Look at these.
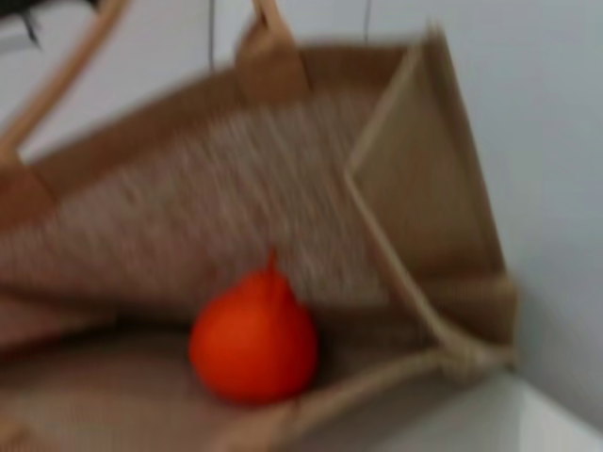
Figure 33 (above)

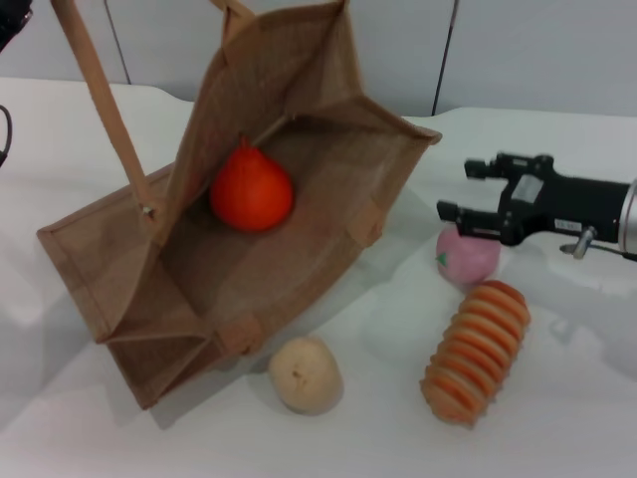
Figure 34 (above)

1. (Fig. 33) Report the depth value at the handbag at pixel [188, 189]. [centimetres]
It's about 31.7 cm away.
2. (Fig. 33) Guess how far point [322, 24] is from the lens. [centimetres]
Roughly 63.3 cm from the viewpoint.
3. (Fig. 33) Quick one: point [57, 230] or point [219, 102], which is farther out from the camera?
Looks like point [57, 230].
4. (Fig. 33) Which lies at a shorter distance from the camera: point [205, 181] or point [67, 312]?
Closer: point [205, 181]
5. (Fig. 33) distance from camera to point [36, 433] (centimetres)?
Estimated at 29.0 cm.
